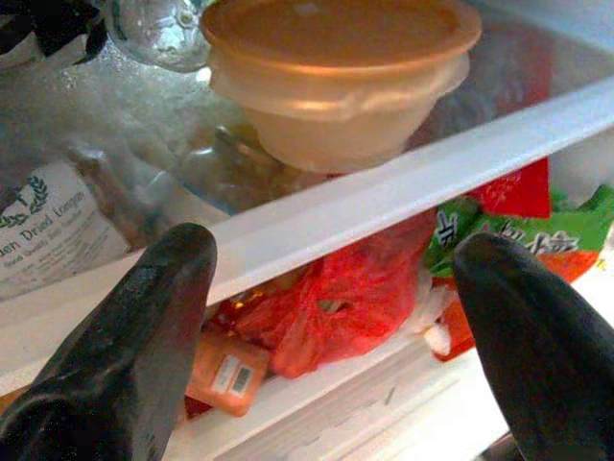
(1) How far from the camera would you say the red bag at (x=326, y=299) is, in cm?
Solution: 31.2
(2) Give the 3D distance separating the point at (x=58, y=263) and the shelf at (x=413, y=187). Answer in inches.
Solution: 7.5
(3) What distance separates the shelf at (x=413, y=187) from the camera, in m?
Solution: 0.195
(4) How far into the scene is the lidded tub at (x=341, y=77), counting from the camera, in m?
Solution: 0.143
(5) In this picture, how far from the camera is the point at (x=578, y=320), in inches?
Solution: 2.5
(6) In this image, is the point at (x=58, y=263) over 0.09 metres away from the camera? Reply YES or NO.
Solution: YES
